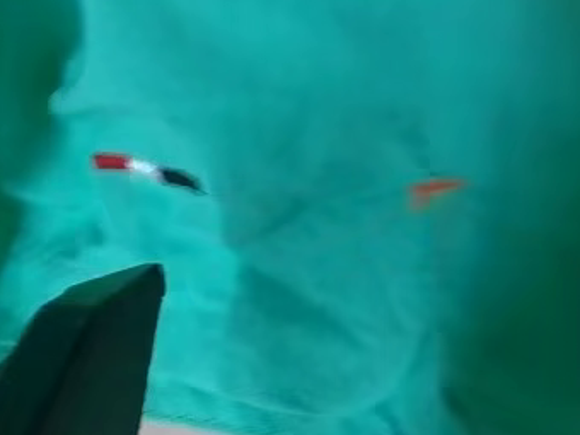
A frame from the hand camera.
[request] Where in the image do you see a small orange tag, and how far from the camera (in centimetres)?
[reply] (435, 193), 8.5 centimeters
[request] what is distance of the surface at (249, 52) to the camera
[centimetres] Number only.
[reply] 9.3
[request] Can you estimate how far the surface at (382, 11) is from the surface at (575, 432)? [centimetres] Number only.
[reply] 6.0
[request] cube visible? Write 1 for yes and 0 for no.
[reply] 0
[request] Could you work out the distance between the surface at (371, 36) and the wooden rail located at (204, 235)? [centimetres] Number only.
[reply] Not in the image.
